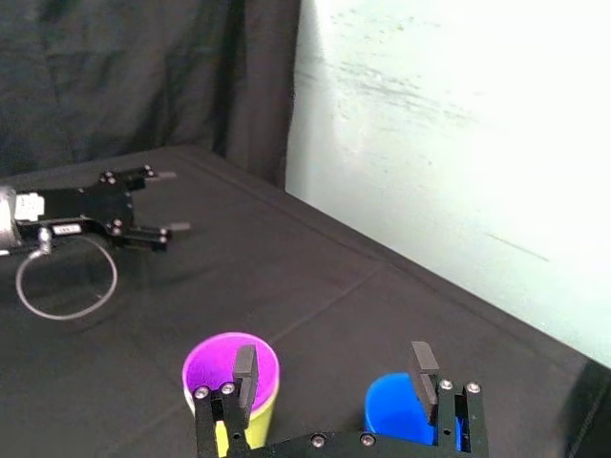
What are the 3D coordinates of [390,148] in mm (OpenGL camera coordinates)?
(178, 188, -816)

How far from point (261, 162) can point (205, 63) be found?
0.255 metres

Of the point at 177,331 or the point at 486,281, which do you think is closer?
the point at 177,331

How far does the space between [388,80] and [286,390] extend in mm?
649

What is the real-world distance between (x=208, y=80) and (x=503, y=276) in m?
0.724

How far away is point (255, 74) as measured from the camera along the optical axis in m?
0.836

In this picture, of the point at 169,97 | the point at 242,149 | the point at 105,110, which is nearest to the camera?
the point at 105,110

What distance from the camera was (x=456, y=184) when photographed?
730 mm

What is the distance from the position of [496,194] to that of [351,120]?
0.362m

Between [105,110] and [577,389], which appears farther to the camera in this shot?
[105,110]

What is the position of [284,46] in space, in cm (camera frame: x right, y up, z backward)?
(-5.0, 39.0, -77.2)

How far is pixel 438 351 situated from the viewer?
401 mm

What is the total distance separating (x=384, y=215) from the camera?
89.1 centimetres

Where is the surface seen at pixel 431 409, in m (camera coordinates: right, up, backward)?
(0.049, -0.070, -0.150)

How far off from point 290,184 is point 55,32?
644 millimetres

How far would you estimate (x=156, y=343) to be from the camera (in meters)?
0.382

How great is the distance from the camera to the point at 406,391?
27.9 centimetres

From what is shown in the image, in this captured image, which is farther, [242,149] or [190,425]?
[242,149]

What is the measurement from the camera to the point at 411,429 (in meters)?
0.289

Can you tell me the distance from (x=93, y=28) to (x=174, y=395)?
2.110 ft

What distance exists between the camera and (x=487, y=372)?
38.2cm

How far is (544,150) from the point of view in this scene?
0.599 metres

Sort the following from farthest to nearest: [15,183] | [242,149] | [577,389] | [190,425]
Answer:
1. [242,149]
2. [15,183]
3. [577,389]
4. [190,425]
